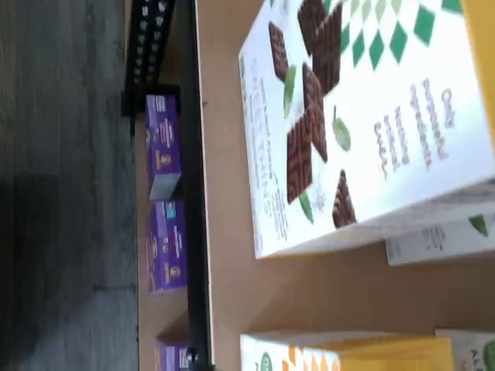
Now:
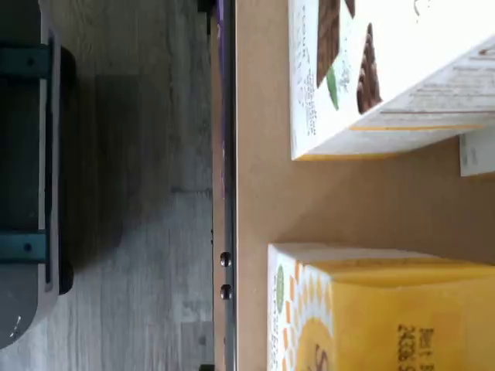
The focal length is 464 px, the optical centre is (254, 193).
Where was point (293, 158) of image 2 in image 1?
[258, 256]
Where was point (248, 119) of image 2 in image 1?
[218, 225]
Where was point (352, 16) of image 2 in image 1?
[324, 161]
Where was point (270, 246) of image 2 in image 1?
[243, 336]
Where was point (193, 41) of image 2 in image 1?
[117, 142]
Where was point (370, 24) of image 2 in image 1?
[342, 170]
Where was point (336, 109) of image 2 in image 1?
[311, 222]
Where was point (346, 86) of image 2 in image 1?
[320, 208]
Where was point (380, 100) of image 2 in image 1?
[355, 221]
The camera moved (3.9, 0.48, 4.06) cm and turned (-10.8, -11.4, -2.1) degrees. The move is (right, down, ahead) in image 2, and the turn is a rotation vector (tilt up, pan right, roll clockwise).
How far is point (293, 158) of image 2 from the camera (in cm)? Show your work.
Same point in image 1: (258, 256)
Lens distortion: small
With the camera's turn undone = (258, 256) rotated by (10.8, 11.4, 2.1) degrees = (351, 170)
Shift in x = 351 - 293 = 58 px
Pixels from centre = 351 - 254 = 97 px
Depth = (focal length · move right - pixels from centre · move ahead) / shift = (464 · 3.9 - 97 · 4.06) / 58 = (1809.6 - 393.82) / 58 = 1415.78 / 58 = 24.4 cm
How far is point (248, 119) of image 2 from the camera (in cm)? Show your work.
Same point in image 1: (218, 225)
Lens distortion: small
With the camera's turn undone = (218, 225) rotated by (10.8, 11.4, 2.1) degrees = (311, 137)
Shift in x = 311 - 248 = 63 px
Pixels from centre = 311 - 254 = 57 px
Depth = (focal length · move right - pixels from centre · move ahead) / shift = (464 · 3.9 - 57 · 4.06) / 63 = (1809.6 - 231.42) / 63 = 1578.18 / 63 = 25.1 cm
